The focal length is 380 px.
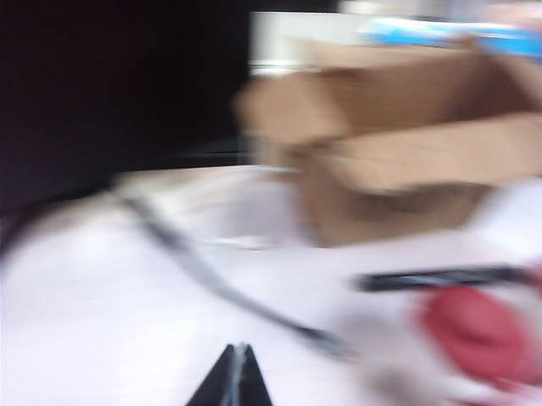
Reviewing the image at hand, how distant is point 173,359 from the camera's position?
259mm

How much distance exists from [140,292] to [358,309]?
0.174 meters

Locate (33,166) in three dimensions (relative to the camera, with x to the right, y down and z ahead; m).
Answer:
(-0.197, -0.030, 0.311)

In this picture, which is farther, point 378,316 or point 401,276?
point 401,276

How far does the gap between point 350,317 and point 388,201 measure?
11.4cm

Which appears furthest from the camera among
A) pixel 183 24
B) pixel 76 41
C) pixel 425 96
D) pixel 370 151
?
pixel 425 96

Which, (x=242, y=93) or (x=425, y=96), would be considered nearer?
(x=425, y=96)

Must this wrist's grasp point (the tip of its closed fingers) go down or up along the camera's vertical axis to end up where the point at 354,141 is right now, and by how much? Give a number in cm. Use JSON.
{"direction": "up", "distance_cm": 8.2}

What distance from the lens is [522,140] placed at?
0.932 ft

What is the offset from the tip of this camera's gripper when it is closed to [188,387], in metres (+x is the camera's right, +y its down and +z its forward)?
(-0.047, 0.078, 0.148)

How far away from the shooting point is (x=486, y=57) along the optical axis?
1.219 ft

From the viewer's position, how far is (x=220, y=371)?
0.084m

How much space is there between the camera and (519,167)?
0.270 m

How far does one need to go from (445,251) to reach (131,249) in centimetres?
29.4

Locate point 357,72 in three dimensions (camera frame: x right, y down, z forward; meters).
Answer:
(0.073, -0.121, 0.353)

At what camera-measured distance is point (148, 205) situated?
1.357ft

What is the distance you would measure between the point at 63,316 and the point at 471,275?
1.063 feet

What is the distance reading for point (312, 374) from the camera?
253 millimetres

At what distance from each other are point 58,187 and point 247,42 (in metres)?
0.224

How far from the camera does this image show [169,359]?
0.849ft

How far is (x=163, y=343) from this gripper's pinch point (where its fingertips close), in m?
0.198

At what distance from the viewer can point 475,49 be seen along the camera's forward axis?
37.4 centimetres

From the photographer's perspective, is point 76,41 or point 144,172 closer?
point 76,41

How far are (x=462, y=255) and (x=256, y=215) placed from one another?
205mm

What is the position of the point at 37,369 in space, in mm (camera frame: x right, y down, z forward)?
(-157, 108, 250)

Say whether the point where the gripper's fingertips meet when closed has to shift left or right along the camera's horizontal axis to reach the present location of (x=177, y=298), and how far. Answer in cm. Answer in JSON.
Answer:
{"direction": "left", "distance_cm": 7.1}

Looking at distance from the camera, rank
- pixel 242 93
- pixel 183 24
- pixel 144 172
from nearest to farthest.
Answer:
pixel 183 24
pixel 242 93
pixel 144 172
